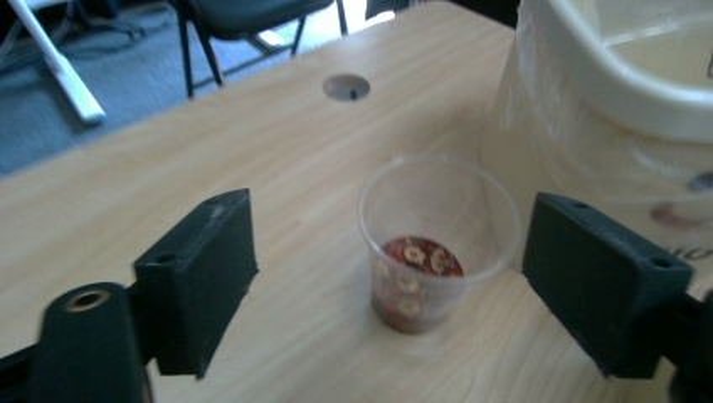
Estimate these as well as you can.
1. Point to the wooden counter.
209,141
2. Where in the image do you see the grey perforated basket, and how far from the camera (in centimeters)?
no grey perforated basket in view
